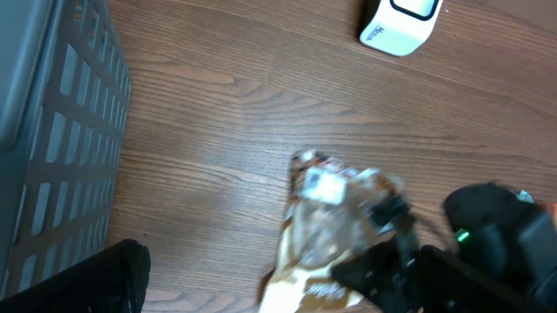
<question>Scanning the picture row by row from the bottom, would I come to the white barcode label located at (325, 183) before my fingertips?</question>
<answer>no</answer>
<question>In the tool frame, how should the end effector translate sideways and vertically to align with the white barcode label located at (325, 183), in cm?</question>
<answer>right 6.5 cm, then down 13.8 cm</answer>
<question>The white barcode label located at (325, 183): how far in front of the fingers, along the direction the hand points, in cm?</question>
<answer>27.4 cm</answer>
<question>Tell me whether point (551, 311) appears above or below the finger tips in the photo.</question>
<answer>below</answer>
